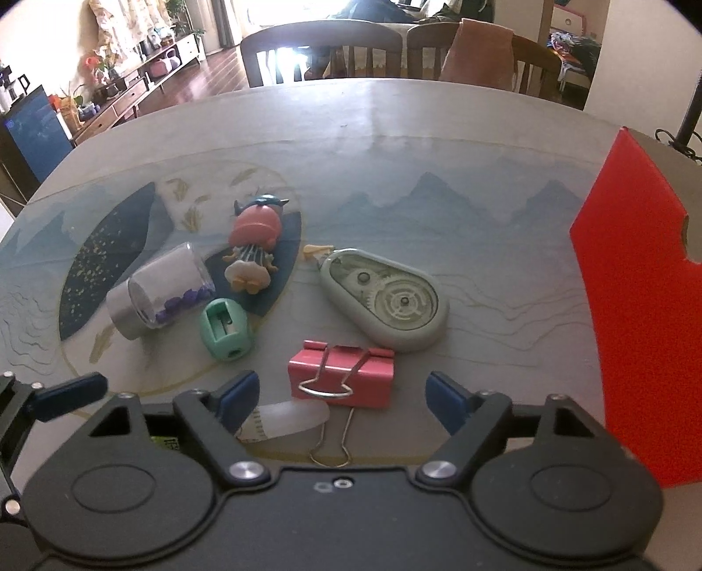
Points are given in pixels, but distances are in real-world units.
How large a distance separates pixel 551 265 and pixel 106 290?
1.133 ft

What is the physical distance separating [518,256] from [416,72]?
2.403ft

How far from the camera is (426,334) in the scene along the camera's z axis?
167mm

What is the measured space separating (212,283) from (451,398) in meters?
0.17

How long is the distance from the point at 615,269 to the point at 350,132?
26.8cm

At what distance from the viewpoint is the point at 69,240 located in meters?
0.26

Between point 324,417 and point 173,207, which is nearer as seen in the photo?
point 324,417

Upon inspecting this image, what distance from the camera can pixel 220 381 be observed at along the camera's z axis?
0.572 feet

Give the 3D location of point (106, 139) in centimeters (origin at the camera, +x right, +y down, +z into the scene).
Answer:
(-40.5, -27.3, 39.3)

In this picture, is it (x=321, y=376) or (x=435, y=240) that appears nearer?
(x=321, y=376)

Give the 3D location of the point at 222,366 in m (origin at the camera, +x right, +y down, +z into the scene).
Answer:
(-0.072, 0.038, 0.179)

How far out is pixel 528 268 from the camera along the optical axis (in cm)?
20.2

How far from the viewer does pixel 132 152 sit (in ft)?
1.12

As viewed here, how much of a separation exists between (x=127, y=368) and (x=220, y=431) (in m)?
0.16

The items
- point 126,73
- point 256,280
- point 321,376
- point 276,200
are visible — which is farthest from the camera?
point 126,73

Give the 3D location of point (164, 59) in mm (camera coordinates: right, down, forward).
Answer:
(-1874, -2494, 2299)

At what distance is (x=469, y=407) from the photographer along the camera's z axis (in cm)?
9.1

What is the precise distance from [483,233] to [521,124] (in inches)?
8.64

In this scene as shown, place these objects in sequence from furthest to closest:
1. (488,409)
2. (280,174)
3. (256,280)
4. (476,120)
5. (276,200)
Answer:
(476,120), (280,174), (276,200), (256,280), (488,409)

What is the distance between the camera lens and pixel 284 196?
0.833 ft

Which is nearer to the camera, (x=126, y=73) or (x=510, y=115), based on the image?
(x=510, y=115)

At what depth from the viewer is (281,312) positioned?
196 mm

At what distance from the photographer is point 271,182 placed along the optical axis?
265 mm
